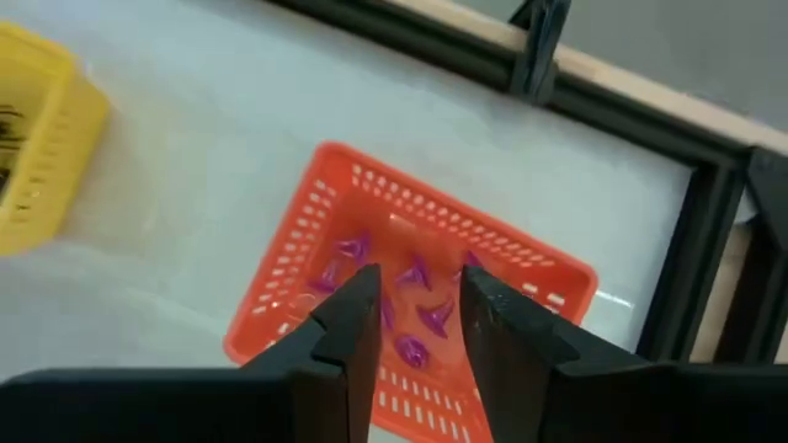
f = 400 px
Of the orange basket @ (x=365, y=211) and the yellow basket @ (x=53, y=105), the object located closer to the end-effector's fingertips is the orange basket.
Toward the tiny purple trinket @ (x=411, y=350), the orange basket @ (x=365, y=211) must move in the image in this vertical direction: down.
The yellow basket @ (x=53, y=105) lies, in relation to the tiny purple trinket, on the left side of it in the image.
